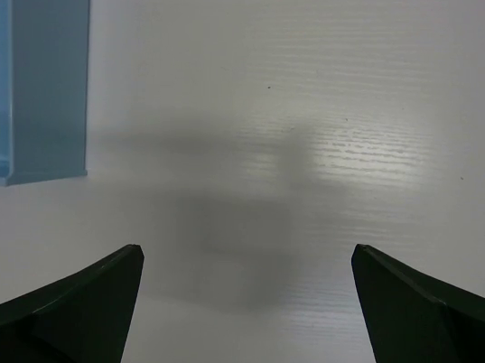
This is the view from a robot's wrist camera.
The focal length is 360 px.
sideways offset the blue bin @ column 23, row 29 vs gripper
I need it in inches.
5 in to the left, more or less.
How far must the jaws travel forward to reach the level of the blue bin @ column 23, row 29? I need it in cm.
Around 11 cm forward.
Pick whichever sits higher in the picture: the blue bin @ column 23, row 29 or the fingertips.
The blue bin @ column 23, row 29 is higher in the picture.
